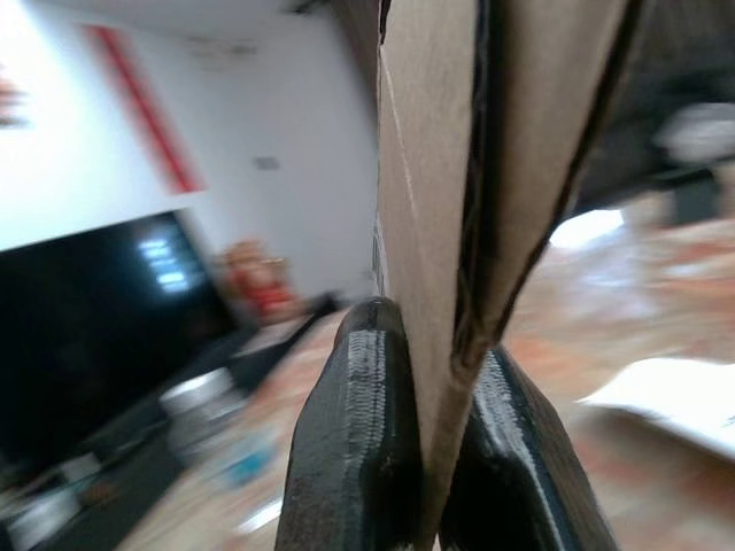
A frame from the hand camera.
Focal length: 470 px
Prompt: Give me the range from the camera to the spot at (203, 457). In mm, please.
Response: 378 mm.

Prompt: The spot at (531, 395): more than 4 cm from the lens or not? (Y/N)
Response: Y.

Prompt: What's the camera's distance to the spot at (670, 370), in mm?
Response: 294 mm.

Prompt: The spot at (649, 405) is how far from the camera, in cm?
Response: 27.3 cm.

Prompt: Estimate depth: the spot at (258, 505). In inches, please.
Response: 15.7 in.

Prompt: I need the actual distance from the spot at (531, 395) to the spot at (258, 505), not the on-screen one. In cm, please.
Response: 39.5 cm.

